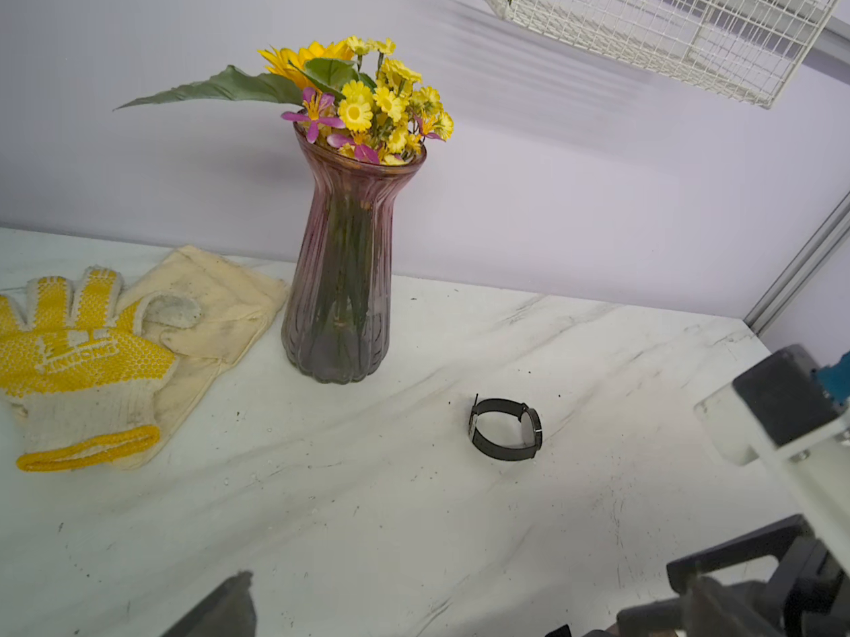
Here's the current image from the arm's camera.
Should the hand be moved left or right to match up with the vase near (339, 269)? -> left
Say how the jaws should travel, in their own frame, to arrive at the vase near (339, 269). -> Left by 11.3 cm, down by 3.0 cm, forward by 30.3 cm.
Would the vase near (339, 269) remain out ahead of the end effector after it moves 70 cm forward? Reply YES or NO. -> NO.
